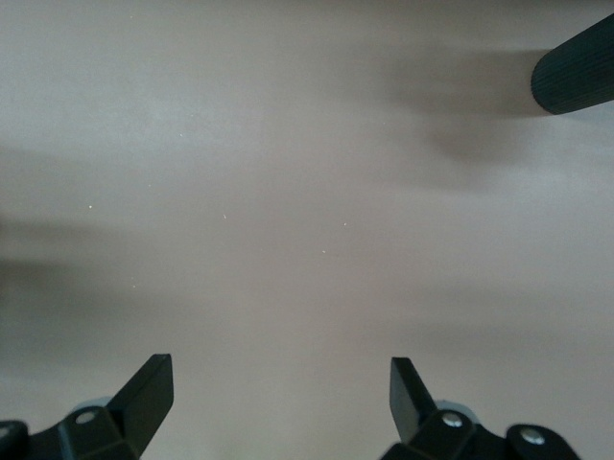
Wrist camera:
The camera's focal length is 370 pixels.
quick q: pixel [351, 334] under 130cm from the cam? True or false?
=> True
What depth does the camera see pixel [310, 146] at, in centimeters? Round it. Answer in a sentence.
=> From the lens, pixel [310, 146] is about 57cm away.
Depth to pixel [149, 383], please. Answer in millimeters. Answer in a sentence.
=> The range from the camera to pixel [149, 383] is 128mm.
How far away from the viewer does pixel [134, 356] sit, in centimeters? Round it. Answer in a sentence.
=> In this image, the depth of pixel [134, 356] is roughly 63cm.
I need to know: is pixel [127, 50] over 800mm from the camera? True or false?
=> False
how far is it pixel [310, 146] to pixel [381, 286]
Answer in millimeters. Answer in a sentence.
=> The distance of pixel [310, 146] from pixel [381, 286] is about 250mm.
